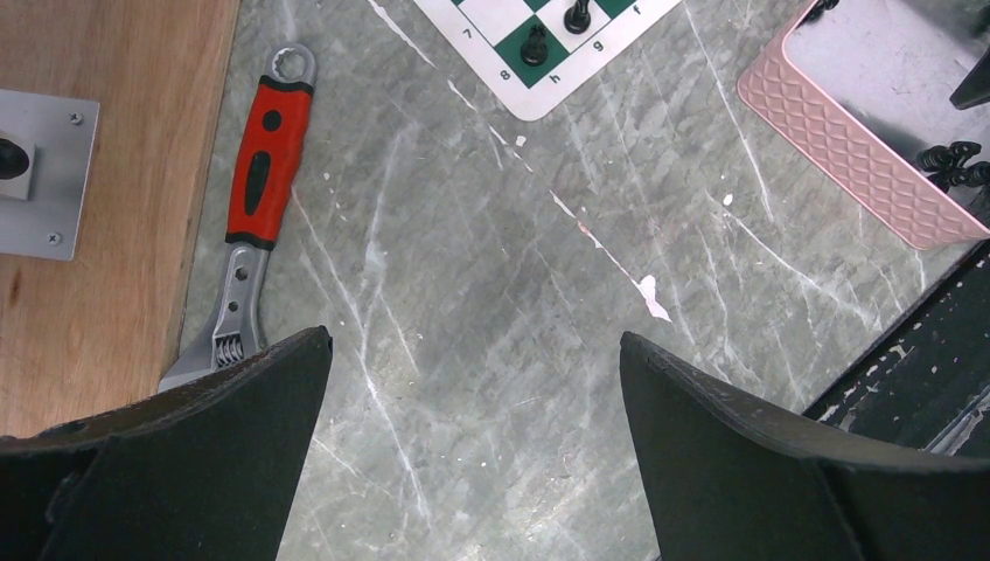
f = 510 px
Query: Distance of the pink tray at (x=871, y=172) from the gripper fingertips?
Result: roughly 0.298 metres
Query: What about the red-handled adjustable wrench at (x=228, y=341), within 0.45 metres of the jaw tips?
Result: yep
